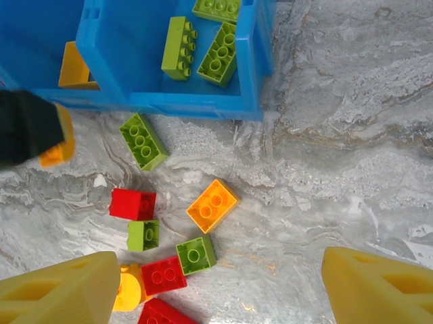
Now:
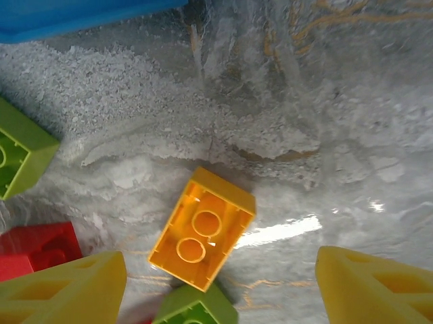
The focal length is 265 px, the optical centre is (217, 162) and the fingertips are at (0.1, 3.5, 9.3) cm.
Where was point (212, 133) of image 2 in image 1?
[231, 168]
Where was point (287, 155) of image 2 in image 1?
[260, 186]
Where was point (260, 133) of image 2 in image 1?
[251, 173]
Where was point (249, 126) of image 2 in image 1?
[247, 169]
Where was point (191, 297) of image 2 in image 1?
[198, 237]
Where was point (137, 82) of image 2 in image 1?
[208, 140]
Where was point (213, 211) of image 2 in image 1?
[220, 195]
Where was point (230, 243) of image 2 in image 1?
[223, 211]
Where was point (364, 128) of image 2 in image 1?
[295, 182]
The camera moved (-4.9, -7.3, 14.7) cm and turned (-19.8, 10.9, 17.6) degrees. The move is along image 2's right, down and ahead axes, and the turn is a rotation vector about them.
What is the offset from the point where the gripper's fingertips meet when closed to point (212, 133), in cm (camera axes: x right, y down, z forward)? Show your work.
Match in image 1: (231, 168)
Lens distortion: small
With the camera's turn undone = (231, 168) rotated by (19.8, -10.9, -17.6) degrees = (166, 77)
Shift in y = 77 - 133 = -56 px
Pixels from centre = 77 - 162 = -85 px
Depth = (focal length * move down - pixels from centre * move ahead) / shift = (265 * (-7.3) - (-85) * 14.7) / (-56) = (-1934.5 - (-1249.5)) / (-56) = -685 / (-56) = 12.2 cm
Right of the camera = (x - centre x) * depth / focal length = (212 - 217) * 12.2 / 265 = -0.2 cm
Down from the camera = (y - centre y) * depth / focal length = (133 - 162) * 12.2 / 265 = -1.3 cm
Offset = (right, down, depth) - fingertips = (-0.2, -1.3, 12.2) - (0.1, 3.5, 9.3) = (-0.3, -4.8, 2.9) cm
Between the fingers? no
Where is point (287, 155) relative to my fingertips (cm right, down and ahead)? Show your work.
Match in image 1: (260, 186)
Lens distortion: small
With the camera's turn undone = (260, 186) rotated by (19.8, -10.9, -17.6) degrees = (201, 88)
Shift in x = 201 - 287 = -86 px
Pixels from centre = 201 - 217 = -16 px
Depth = (focal length * move right - pixels from centre * move ahead) / shift = (265 * (-4.9) - (-16) * 14.7) / (-86) = (-1298.5 - (-235.2)) / (-86) = -1063.3 / (-86) = 12.4 cm
Right of the camera = (x - centre x) * depth / focal length = (287 - 217) * 12.4 / 265 = 3.3 cm
Down from the camera = (y - centre y) * depth / focal length = (155 - 162) * 12.4 / 265 = -0.3 cm
Offset = (right, down, depth) - fingertips = (3.3, -0.3, 12.4) - (0.1, 3.5, 9.3) = (3.2, -3.8, 3.1) cm
Between the fingers? no
